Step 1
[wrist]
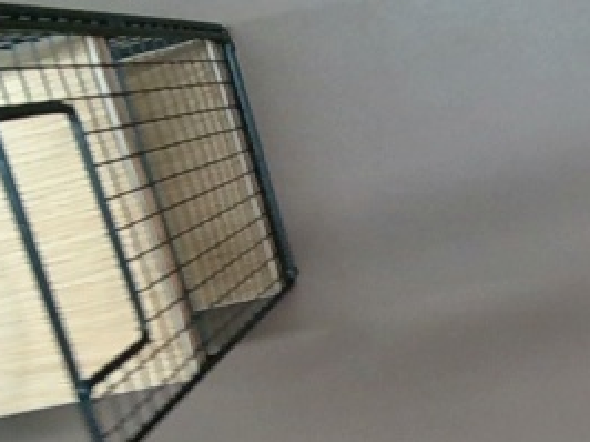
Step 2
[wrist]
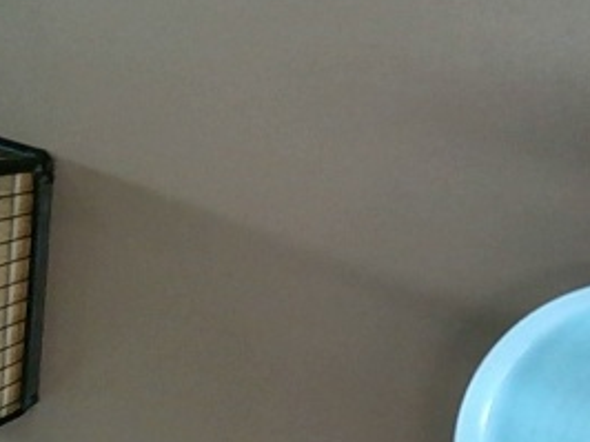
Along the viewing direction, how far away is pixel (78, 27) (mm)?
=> around 474 mm
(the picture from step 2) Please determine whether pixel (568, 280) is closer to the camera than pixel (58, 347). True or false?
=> true
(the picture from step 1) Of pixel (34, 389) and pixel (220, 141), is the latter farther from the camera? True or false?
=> true
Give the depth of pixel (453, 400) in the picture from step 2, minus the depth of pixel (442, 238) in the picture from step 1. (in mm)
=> -97 mm
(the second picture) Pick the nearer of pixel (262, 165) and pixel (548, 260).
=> pixel (548, 260)
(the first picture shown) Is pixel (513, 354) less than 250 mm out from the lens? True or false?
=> false
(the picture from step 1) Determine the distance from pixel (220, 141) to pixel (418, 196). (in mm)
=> around 117 mm
